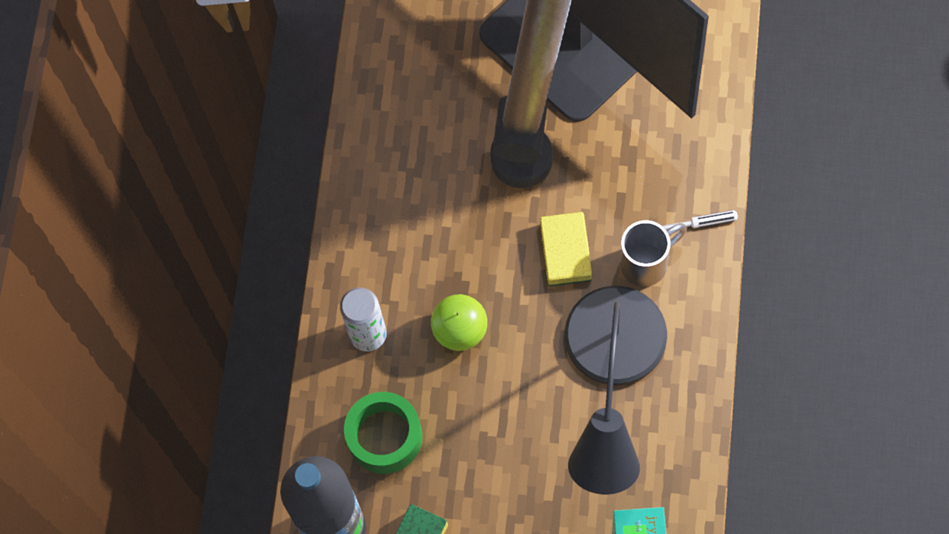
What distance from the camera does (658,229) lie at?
2909 millimetres

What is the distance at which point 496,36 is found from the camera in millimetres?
3095

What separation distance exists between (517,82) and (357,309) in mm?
383

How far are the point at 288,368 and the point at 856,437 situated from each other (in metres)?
1.048

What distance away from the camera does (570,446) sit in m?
2.891

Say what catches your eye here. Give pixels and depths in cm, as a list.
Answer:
- sponge (566,249): 295.6 cm
- mug (647,251): 297.7 cm

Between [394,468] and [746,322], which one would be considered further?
[746,322]

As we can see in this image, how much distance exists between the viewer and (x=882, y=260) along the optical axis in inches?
152.22

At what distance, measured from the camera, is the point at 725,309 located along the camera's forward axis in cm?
294.7

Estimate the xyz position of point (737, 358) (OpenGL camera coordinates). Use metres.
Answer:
(0.483, -0.168, -3.816)

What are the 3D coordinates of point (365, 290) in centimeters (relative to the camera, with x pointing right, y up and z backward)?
(-15.0, -3.2, -284.0)

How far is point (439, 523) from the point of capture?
2.832 m

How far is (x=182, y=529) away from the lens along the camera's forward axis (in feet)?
11.845

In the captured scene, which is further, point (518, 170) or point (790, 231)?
point (790, 231)

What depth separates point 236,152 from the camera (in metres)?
3.803

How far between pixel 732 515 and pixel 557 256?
95.8 centimetres

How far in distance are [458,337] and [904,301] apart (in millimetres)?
1255

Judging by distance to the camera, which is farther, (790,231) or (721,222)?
(790,231)
